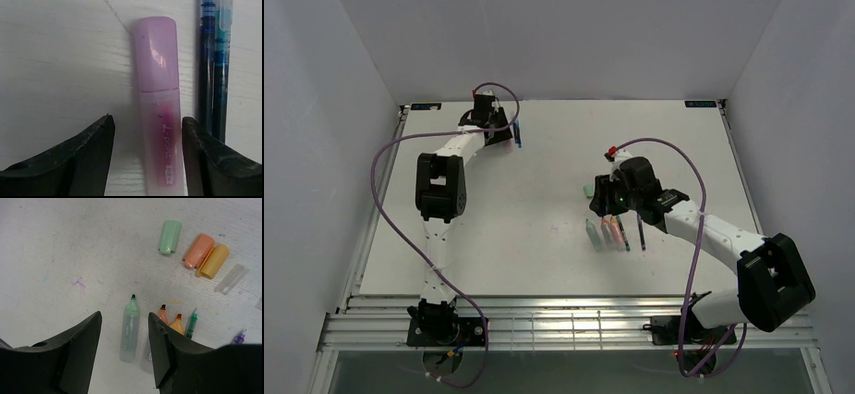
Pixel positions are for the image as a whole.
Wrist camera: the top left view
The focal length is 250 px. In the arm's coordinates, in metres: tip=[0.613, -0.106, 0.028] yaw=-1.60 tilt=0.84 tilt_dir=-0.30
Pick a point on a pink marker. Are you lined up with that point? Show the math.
Pink marker: at (164, 154)
Going straight down, the gripper lands at: (146, 122)
Gap right in the picture ≈ 0.010 m
Gap up in the picture ≈ -0.019 m
Picture right, in the arm's axes = (cos(yaw), sin(yaw)) = (cos(-1.60), sin(-1.60)) = (-0.029, -1.000)
Picture up, in the arm's axes = (-sin(yaw), cos(yaw)) = (1.000, -0.029)
Move = gap right · picture right + gap up · picture up = 0.010 · (-0.029, -1.000) + (-0.019) · (1.000, -0.029) = (-0.019, -0.009) m
Goal = tip + move = (0.613, -0.106) + (-0.019, -0.009) = (0.594, -0.115) m
Distance to move = √((-0.019)² + (-0.009)²) = 0.021 m
Lined up (within 0.02 m)? 0.021 ≥ 0.02, so no
